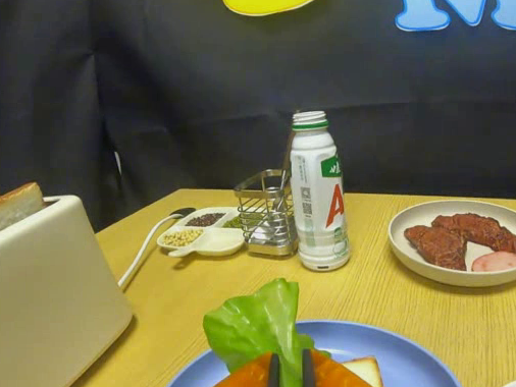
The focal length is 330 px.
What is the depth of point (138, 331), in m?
0.307
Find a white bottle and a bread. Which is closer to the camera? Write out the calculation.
White bottle: pixel (316, 164), depth ≈ 34.0 cm
Bread: pixel (8, 207), depth ≈ 19.6 cm
Depths: 19.6 < 34.0
Answer: bread
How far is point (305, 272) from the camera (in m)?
0.399
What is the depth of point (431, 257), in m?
0.360
